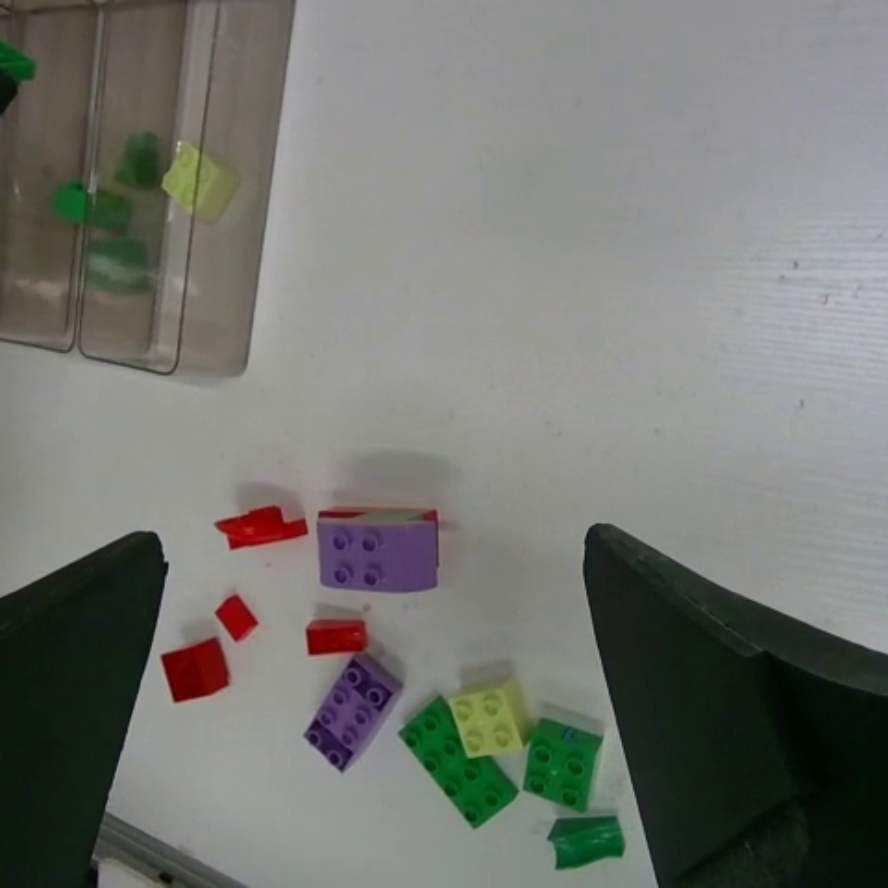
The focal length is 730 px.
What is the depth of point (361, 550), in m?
0.342
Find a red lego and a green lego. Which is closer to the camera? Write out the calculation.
Red lego: at (198, 674), depth ≈ 44.4 cm
Green lego: at (478, 787), depth ≈ 37.7 cm
Depths: 37.7 < 44.4
Closer: green lego
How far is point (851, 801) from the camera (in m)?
0.062
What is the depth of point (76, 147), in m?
0.480
